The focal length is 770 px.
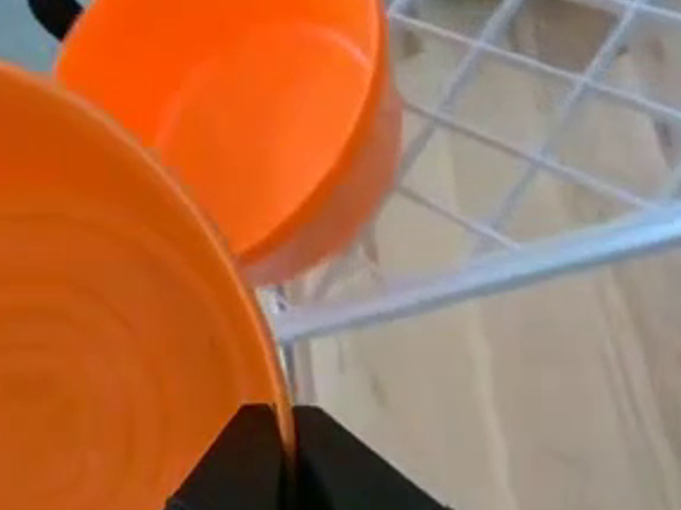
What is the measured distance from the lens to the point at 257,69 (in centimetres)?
24.5

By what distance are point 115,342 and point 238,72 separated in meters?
0.136

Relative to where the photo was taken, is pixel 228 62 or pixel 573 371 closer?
pixel 228 62

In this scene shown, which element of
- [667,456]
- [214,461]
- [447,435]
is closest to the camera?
[214,461]

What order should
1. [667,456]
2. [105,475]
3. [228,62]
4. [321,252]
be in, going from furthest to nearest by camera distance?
[667,456]
[228,62]
[321,252]
[105,475]

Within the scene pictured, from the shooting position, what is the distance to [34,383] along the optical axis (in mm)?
137

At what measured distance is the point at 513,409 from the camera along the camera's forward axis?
0.353 meters

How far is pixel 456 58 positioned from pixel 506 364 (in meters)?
0.168

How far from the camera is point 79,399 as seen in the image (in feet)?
0.446

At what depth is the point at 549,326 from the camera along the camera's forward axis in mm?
359

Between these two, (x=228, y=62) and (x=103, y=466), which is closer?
(x=103, y=466)

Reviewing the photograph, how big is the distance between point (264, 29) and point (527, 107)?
192mm

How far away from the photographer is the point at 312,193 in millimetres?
197

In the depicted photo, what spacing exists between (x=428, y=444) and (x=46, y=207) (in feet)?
0.875

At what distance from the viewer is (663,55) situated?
15.06 inches

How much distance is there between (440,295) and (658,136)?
19.7cm

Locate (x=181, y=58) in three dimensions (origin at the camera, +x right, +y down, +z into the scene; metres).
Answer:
(-0.053, -0.064, 0.252)

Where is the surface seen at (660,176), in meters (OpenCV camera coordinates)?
(0.138, -0.033, 0.364)

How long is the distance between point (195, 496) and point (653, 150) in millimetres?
340

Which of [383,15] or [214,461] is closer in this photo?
[214,461]

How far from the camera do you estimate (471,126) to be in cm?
40.9

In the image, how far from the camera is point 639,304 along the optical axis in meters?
0.348

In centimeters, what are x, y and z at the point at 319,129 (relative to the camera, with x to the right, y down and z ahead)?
(-0.7, -3.6, 22.8)
